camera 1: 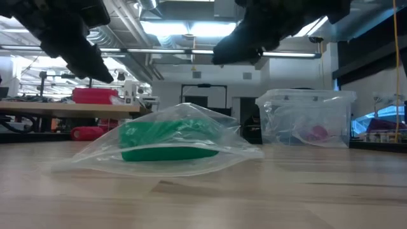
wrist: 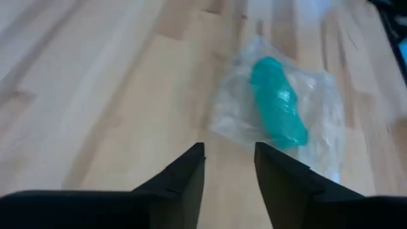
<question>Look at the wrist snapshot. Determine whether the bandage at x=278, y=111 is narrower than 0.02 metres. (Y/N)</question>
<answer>N</answer>
